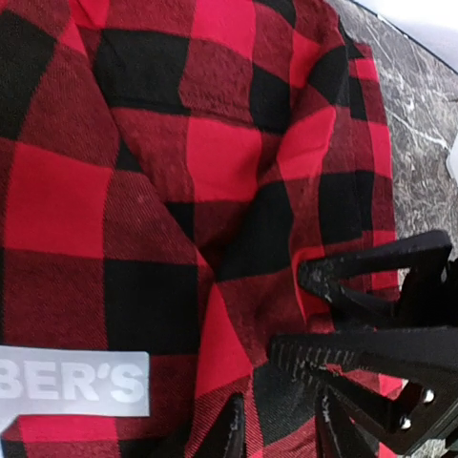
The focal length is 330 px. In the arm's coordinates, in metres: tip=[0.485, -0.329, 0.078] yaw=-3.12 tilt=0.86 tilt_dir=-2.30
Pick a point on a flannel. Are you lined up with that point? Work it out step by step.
Flannel: pixel (177, 150)
Where the gripper would land if lowered vertically: (235, 383)
Offset right in the image ≈ -0.019 m
Offset up in the image ≈ 0.092 m
Image right, in the arm's axes = (cos(yaw), sin(yaw)) = (cos(-3.12), sin(-3.12)) = (-1.000, -0.022)
Image up, in the arm's axes = (-sin(yaw), cos(yaw)) = (0.022, -1.000)
Move = offset right * image right + offset up * image up = -0.019 * (-1.000, -0.022) + 0.092 * (0.022, -1.000) = (0.021, -0.092) m
Goal = tip + move = (0.485, -0.329) + (0.021, -0.092) = (0.506, -0.421) m
Distance to move = sqrt(0.021^2 + (-0.092)^2) = 0.094 m
Lined up (within 0.02 m)? 0.094 >= 0.02, so no
